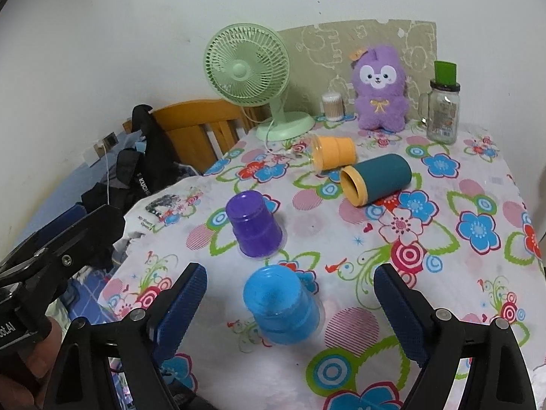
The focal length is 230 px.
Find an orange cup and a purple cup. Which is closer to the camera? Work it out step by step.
Orange cup: at (334, 152), depth ≈ 40.6 cm
Purple cup: at (255, 224), depth ≈ 28.8 cm
Depths: 28.8 < 40.6
Closer: purple cup
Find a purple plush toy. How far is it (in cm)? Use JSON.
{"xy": [380, 88], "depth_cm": 46.7}
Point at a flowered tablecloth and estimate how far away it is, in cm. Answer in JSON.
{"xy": [461, 284], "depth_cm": 21.1}
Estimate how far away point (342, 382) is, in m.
0.174
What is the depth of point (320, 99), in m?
0.650
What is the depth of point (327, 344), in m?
0.210
